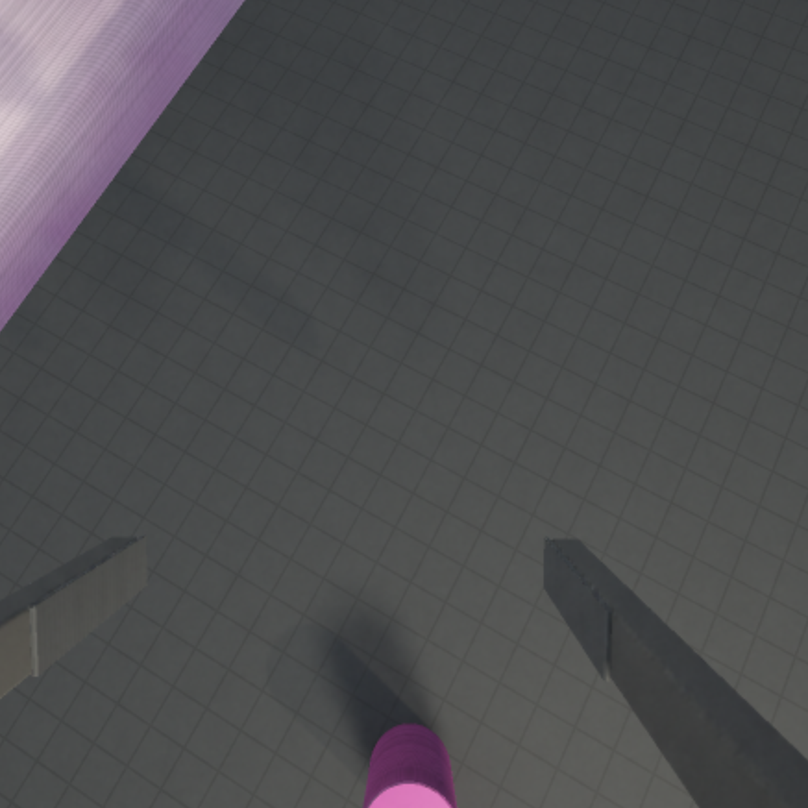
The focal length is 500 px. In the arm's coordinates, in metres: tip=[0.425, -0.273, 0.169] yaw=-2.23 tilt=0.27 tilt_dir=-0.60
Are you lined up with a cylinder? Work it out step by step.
Cylinder: at (409, 790)
Where the gripper would land: (371, 539)
Gap right in the image ≈ 0.015 m
Gap up in the image ≈ -0.069 m
Image right, in the arm's axes = (cos(yaw), sin(yaw)) = (cos(-2.23), sin(-2.23)) = (-0.612, -0.790)
Image up, in the arm's axes = (-sin(yaw), cos(yaw)) = (0.790, -0.612)
Move = gap right × image right + gap up × image up = 0.015 × (-0.612, -0.790) + (-0.069) × (0.790, -0.612) = (-0.064, 0.030) m
Goal = tip + move = (0.425, -0.273) + (-0.064, 0.030) = (0.361, -0.243) m
Distance to move = √((-0.064)² + 0.030²) = 0.071 m
Lined up (within 0.02 m)? 0.071 ≥ 0.02, so no
